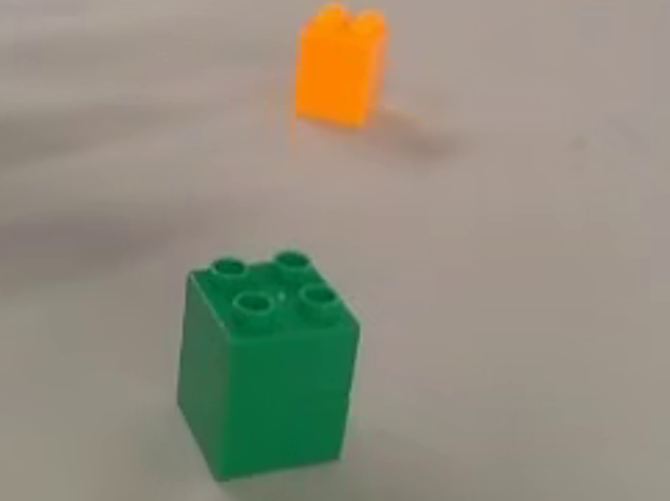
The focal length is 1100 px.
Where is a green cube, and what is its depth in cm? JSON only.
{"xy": [269, 350], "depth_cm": 23.9}
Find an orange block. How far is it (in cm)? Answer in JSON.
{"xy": [341, 45], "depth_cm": 45.2}
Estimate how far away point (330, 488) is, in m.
0.254
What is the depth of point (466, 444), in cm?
27.3
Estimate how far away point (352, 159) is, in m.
0.429
